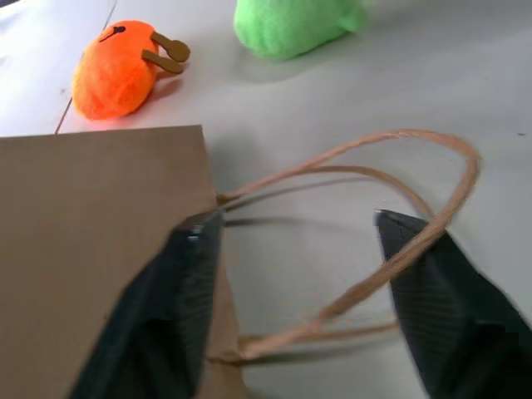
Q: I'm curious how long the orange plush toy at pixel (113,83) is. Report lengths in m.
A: 0.087 m
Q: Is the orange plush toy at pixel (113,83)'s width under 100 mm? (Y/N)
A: Y
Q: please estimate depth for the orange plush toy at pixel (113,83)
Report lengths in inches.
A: 9.1 in
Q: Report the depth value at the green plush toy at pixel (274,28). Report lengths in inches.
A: 8.3 in
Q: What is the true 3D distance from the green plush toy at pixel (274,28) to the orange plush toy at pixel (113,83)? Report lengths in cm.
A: 11.8 cm
